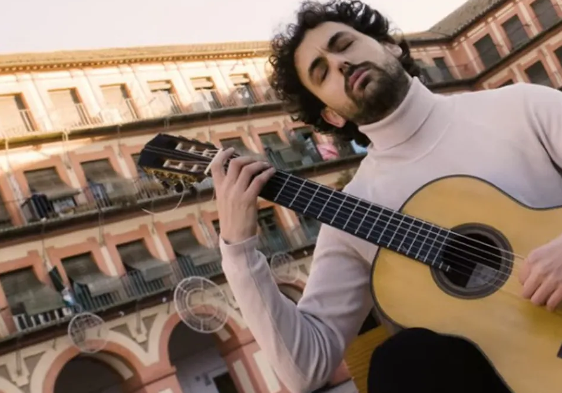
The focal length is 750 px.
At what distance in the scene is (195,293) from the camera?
1144cm

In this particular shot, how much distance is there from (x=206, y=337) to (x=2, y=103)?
519 centimetres

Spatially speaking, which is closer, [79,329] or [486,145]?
[486,145]

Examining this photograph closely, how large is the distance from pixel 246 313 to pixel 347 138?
0.66 metres

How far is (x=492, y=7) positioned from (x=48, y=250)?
44.2 ft

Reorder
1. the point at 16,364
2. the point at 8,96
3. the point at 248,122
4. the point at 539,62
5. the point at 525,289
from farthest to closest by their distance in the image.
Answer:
the point at 539,62
the point at 248,122
the point at 8,96
the point at 16,364
the point at 525,289

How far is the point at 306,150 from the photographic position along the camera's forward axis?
15.1 metres

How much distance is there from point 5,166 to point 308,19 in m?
10.5

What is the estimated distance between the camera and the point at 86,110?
12.9m

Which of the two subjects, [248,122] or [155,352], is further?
[248,122]

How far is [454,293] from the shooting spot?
1338mm

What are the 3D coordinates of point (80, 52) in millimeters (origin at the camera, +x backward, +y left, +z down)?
(-13438, 3528, -2543)

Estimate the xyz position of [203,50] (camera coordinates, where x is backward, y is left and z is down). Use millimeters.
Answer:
(-14624, 1487, -2802)

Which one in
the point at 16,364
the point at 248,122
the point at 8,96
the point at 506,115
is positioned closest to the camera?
the point at 506,115

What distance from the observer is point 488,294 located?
1312 millimetres

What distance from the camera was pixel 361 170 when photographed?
1.76 metres

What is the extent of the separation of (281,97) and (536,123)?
0.78 m

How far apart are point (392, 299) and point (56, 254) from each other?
1042 centimetres

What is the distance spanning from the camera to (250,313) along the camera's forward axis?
1484 mm

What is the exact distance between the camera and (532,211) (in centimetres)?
136

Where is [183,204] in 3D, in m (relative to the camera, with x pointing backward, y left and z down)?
(-12.92, 1.66, 0.14)

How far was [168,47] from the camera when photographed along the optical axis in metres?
14.5

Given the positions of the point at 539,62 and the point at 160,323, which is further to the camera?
the point at 539,62
